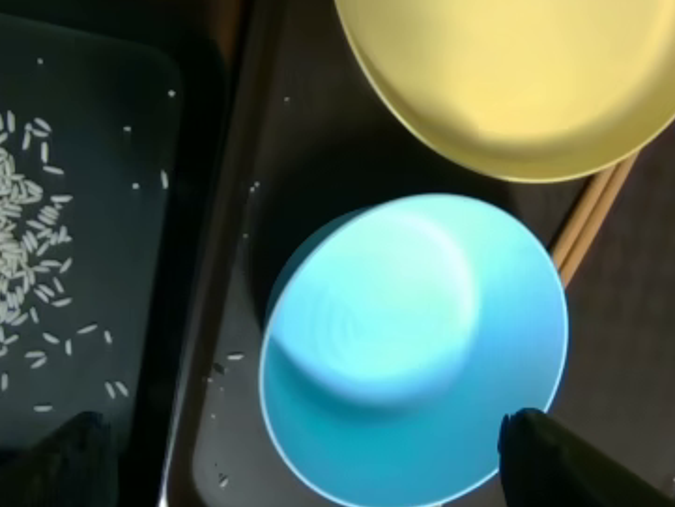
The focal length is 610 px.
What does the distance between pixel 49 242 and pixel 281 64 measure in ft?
0.350

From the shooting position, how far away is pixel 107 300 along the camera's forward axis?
0.733 ft

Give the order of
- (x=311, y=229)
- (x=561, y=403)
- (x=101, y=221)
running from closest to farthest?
(x=101, y=221)
(x=311, y=229)
(x=561, y=403)

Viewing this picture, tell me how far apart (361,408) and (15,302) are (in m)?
0.143

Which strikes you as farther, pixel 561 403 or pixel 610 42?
pixel 561 403

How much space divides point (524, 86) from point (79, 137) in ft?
0.588

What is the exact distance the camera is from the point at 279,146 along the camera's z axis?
231mm

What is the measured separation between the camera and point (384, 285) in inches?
10.03

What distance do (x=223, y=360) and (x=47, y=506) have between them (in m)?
0.174

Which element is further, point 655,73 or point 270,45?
point 655,73

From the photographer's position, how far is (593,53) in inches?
10.38

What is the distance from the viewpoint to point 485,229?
22.9 cm

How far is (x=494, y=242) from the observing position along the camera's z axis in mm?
234

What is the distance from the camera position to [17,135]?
0.659 feet

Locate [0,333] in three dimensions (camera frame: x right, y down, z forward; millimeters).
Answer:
(-122, 29, 214)

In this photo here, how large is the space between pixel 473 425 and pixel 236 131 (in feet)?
0.494

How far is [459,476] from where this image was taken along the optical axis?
239 mm

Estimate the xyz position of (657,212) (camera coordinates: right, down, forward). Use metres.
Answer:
(0.153, -0.020, 0.298)

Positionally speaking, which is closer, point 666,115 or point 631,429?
point 666,115

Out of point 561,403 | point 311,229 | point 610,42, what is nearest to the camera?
point 311,229

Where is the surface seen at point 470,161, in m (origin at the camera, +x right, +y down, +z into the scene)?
(0.052, -0.036, 0.243)

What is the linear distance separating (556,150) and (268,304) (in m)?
0.139

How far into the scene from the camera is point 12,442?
224 mm
